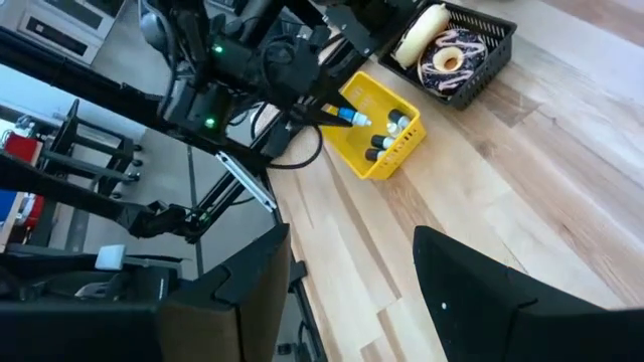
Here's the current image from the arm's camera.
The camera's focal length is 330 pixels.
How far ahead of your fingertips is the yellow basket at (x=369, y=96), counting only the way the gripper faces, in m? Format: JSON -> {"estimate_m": 0.439}
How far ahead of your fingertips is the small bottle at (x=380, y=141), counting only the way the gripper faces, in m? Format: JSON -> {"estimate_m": 0.376}
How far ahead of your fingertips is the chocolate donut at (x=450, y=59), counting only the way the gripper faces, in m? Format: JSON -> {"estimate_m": 0.343}
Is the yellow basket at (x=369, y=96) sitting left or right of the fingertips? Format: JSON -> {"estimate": "right"}
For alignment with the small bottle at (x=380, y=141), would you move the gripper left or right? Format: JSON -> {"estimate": "right"}
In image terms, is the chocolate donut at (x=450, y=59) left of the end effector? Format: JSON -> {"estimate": false}
